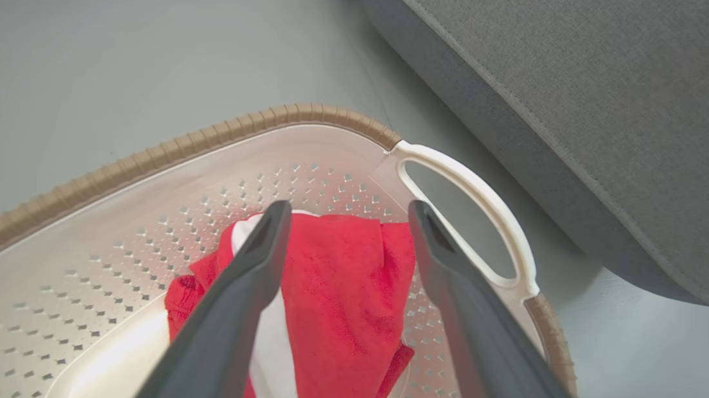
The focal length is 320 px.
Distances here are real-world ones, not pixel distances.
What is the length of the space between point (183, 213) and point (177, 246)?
0.035m

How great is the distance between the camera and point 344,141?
201mm

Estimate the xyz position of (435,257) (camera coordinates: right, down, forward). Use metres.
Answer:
(0.021, 0.015, 0.081)

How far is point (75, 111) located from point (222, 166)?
0.244 m

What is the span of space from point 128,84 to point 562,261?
0.554 metres

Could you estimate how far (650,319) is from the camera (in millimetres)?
394

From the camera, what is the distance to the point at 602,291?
0.389 m

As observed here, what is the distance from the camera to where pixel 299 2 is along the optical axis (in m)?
0.475

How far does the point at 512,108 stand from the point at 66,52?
0.476 metres

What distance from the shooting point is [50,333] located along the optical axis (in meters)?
0.190

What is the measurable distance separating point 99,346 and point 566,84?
41.1cm

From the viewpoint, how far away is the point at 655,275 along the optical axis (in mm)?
264

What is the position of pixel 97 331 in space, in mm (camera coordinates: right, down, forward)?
(-184, 96, 225)

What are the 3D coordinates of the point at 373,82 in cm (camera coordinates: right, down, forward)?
(2.7, -16.6, 44.2)

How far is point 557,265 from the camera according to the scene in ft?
1.266

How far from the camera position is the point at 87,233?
16.3cm

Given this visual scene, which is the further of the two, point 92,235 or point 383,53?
point 383,53

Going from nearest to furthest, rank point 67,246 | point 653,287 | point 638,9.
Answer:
point 67,246, point 638,9, point 653,287

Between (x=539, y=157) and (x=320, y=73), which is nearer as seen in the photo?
(x=539, y=157)

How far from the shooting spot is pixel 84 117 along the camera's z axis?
0.312 meters

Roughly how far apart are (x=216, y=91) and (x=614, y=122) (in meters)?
0.393

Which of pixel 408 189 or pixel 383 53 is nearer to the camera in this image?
pixel 408 189

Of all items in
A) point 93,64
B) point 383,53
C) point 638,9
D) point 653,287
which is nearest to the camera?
point 638,9
